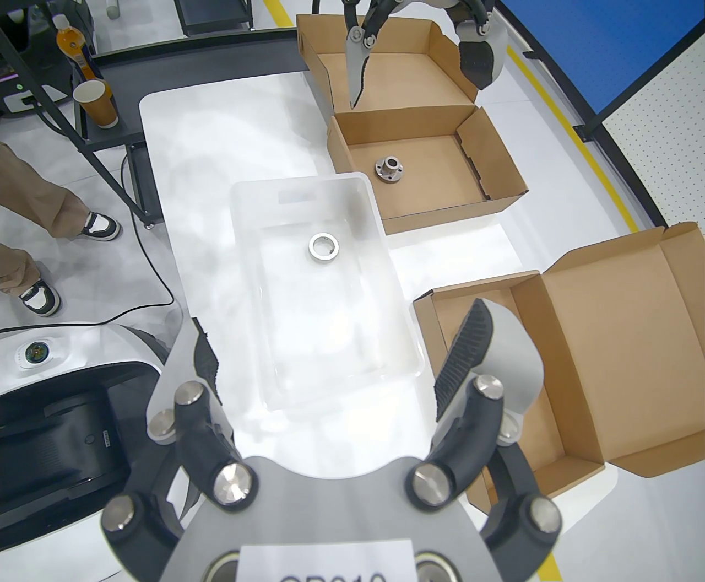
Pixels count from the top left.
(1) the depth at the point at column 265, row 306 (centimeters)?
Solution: About 40.4 cm
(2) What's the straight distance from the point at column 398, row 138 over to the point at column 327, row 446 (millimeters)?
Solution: About 577 mm
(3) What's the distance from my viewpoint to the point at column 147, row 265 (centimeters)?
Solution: About 101.8 cm
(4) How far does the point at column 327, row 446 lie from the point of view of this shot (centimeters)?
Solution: About 37.0 cm
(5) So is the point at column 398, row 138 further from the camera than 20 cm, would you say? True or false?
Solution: True
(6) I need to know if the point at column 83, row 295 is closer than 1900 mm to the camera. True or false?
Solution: True
